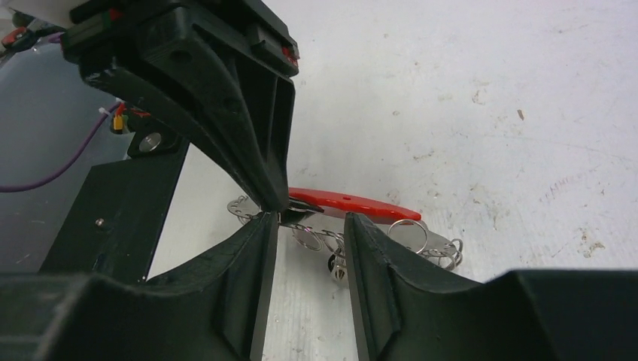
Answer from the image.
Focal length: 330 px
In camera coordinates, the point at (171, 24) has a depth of 11.3 cm.
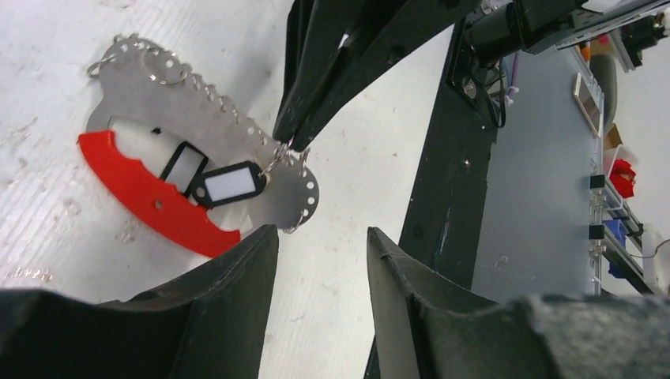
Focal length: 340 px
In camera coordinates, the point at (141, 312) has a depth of 4.5 cm.
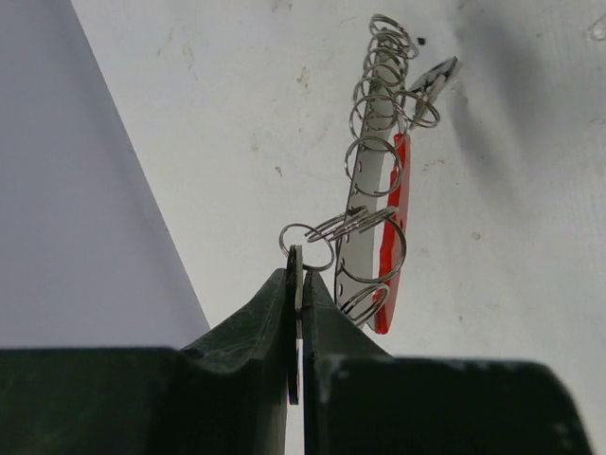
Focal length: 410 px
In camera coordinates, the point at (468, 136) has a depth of 27.0 cm.
